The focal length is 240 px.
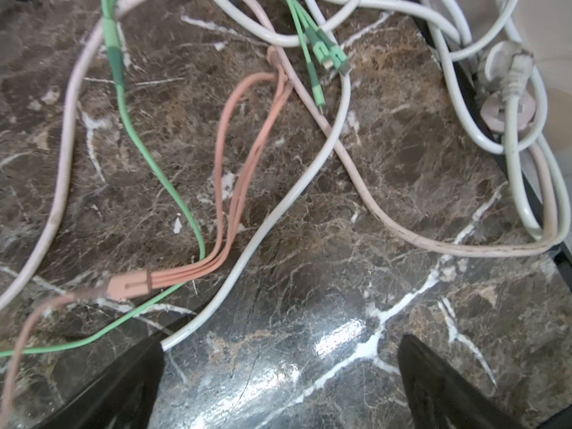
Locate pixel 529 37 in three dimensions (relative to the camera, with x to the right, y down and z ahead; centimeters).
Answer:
(20.7, -14.1, 20.5)

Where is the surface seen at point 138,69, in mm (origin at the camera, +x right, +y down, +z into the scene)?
(-123, -114, 197)

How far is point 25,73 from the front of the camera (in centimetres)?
19.3

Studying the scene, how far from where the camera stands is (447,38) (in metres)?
0.212

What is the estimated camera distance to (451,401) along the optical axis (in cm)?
6.6

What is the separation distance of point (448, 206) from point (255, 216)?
0.508 ft

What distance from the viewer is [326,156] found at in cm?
17.7

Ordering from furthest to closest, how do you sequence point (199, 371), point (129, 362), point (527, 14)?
point (527, 14), point (199, 371), point (129, 362)

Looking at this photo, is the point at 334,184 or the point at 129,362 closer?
the point at 129,362

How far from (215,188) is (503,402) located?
26.8 cm

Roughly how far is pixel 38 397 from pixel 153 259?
0.401 ft

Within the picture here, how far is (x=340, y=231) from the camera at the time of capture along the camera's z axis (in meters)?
0.190

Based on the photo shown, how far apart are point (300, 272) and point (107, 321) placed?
15.0 cm

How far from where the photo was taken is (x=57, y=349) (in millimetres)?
169

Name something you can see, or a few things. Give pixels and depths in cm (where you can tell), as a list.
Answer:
- white plug (506, 66): 19.6 cm
- salmon cable (218, 167)

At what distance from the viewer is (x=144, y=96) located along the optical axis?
0.195 meters

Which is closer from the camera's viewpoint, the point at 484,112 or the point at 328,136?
the point at 328,136

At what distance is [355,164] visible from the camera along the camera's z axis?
0.195 m
